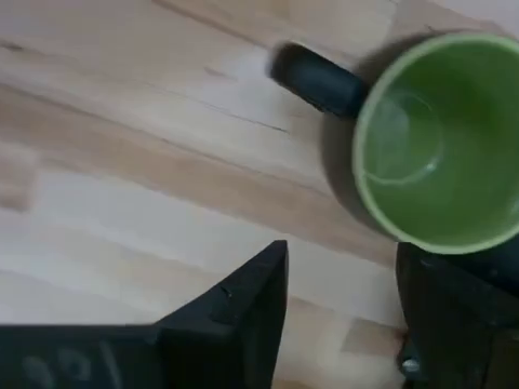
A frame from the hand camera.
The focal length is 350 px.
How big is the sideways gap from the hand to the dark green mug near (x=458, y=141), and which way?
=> 88 millimetres to the right
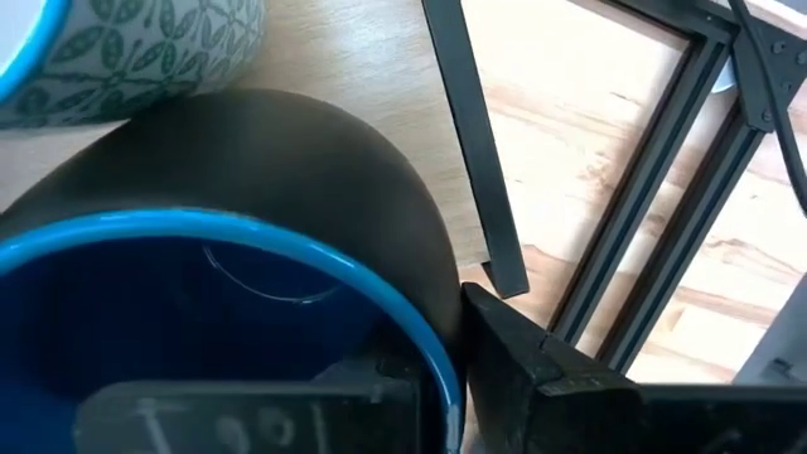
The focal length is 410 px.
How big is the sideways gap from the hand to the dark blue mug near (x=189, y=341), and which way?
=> 81 millimetres to the left
